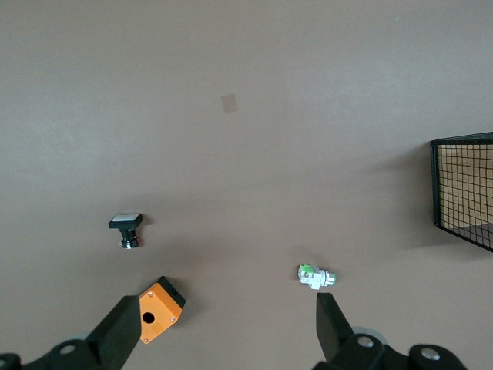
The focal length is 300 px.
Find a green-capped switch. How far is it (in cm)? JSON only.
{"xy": [316, 276], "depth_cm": 52.9}
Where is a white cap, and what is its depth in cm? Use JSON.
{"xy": [126, 217], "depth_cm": 54.1}
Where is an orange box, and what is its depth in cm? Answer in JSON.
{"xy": [158, 309], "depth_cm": 51.2}
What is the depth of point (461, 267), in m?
0.55
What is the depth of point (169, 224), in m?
0.56
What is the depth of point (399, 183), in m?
0.53
